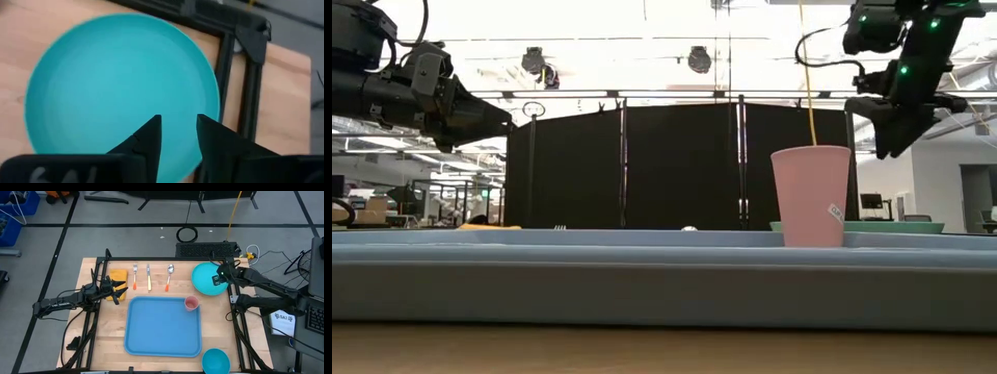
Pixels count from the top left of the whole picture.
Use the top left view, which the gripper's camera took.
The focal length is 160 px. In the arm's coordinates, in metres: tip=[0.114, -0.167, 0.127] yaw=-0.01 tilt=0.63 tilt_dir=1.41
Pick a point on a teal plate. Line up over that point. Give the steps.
Teal plate: at (116, 76)
Spot straight below the gripper: (160, 128)
Gap right in the image ≈ -0.067 m
Gap up in the image ≈ 0.075 m
Image right, in the arm's axes = (cos(yaw), sin(yaw)) = (cos(-0.01), sin(-0.01)) = (1.000, -0.010)
Image up, in the arm's axes = (-sin(yaw), cos(yaw)) = (0.010, 1.000)
Move = gap right × image right + gap up × image up = -0.067 × (1.000, -0.010) + 0.075 × (0.010, 1.000) = (-0.066, 0.076) m
Target = tip + move = (0.114, -0.167) + (-0.066, 0.076) = (0.048, -0.091) m
Distance to move = √((-0.066)² + 0.076²) = 0.101 m
Lined up before the move (within 0.02 m)? 0.101 ≥ 0.02, so no
